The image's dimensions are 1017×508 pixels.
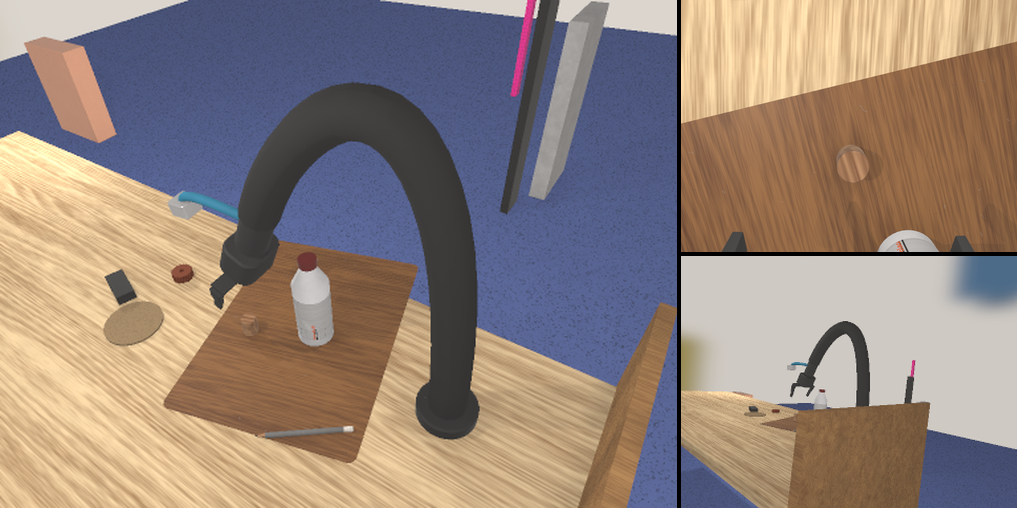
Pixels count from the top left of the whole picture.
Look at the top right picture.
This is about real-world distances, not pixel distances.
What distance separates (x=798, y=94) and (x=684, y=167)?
4.73 inches

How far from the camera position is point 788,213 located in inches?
9.80

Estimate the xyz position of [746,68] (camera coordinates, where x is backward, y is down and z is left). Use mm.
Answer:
(-235, -51, 89)

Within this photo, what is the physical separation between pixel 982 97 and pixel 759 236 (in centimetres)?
24.2

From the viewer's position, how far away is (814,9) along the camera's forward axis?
0.765 feet

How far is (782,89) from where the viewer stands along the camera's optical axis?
0.238 m

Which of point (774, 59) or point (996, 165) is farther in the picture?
point (996, 165)

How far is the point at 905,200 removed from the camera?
0.833 ft

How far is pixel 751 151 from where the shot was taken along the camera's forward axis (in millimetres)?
242

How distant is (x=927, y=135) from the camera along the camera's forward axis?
24.9 cm

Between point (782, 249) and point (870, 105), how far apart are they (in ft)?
0.513

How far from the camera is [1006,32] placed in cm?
24.4

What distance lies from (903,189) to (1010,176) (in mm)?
104

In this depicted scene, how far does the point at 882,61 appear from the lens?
0.789 ft

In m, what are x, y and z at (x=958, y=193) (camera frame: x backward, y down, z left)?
(-0.256, 0.064, -0.104)
